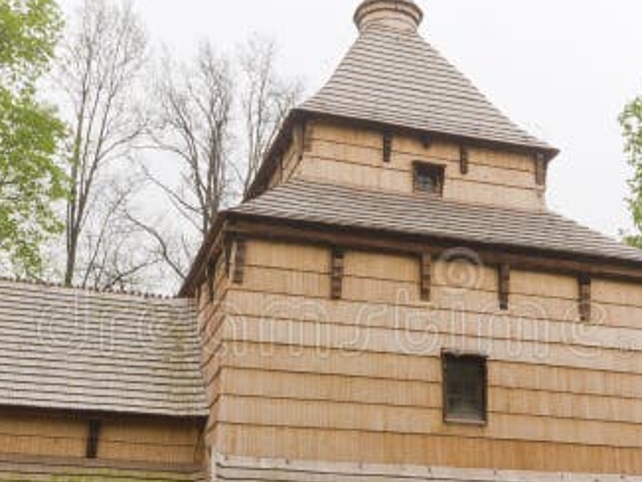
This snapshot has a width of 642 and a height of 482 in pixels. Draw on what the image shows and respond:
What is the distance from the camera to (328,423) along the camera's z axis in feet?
38.8

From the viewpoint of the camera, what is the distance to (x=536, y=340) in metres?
13.0

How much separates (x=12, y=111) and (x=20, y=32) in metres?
2.02

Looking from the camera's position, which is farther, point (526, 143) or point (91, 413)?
point (526, 143)

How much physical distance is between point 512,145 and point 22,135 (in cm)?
1169

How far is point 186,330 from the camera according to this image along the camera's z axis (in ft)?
48.5

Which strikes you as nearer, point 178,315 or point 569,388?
point 569,388

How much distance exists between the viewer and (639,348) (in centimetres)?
1337

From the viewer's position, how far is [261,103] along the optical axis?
26310 millimetres

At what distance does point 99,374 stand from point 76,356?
58cm

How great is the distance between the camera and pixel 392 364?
1233 centimetres

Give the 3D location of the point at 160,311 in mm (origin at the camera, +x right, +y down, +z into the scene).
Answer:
(-2710, 1208, 15196)

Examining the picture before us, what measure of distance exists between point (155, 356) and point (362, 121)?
4982 mm

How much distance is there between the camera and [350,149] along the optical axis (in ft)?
47.4

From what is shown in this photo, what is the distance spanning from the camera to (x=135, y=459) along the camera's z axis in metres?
12.6

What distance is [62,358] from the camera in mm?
13345

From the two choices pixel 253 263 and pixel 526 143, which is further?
pixel 526 143

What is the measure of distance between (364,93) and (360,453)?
6231 mm

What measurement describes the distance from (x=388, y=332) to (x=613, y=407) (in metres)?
3.59

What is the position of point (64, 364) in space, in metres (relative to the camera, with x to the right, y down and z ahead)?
(-3.79, 1.84, 13.21)

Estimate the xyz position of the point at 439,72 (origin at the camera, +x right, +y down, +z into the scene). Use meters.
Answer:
(2.14, -3.02, 16.36)
